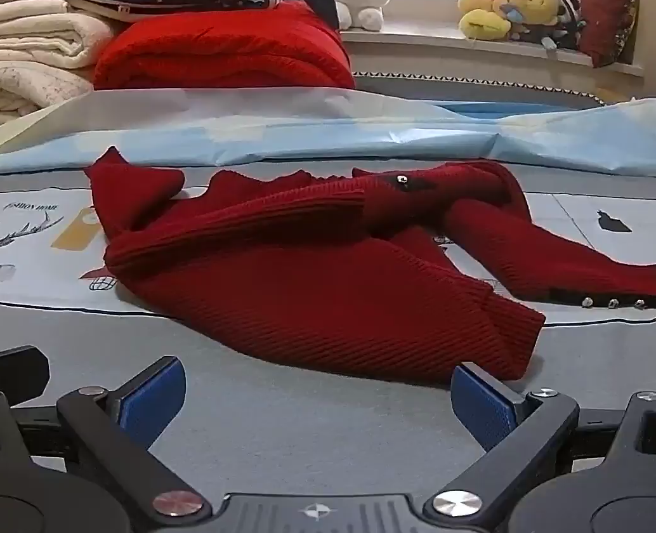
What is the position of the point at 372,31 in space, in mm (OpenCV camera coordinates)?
(140, -732, 1352)

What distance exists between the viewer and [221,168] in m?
0.82

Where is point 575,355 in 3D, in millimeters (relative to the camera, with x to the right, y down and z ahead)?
(240, 87, 412)

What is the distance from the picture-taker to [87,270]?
54.2 centimetres

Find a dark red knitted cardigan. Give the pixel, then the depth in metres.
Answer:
(323, 285), 0.453 metres

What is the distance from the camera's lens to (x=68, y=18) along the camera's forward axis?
35.06 inches

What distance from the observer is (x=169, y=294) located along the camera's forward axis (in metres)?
0.47

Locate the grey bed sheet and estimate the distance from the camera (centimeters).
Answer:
[323, 438], 35.1 centimeters

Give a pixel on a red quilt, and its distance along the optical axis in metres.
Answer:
(222, 51), 0.875 metres

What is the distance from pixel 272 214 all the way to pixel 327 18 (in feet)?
2.62

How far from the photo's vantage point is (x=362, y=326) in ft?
1.35

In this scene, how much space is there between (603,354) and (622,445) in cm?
41.0

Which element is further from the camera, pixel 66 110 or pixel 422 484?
pixel 66 110

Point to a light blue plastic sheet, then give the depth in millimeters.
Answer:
(387, 133), 860 millimeters

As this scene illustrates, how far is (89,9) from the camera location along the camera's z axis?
3.021 ft

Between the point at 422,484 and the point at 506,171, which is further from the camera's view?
the point at 506,171

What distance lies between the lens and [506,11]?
1317 millimetres

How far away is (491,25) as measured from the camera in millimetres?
1287

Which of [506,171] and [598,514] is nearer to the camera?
[598,514]

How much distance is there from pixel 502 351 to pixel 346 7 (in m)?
1.33

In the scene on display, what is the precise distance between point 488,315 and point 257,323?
0.21 metres
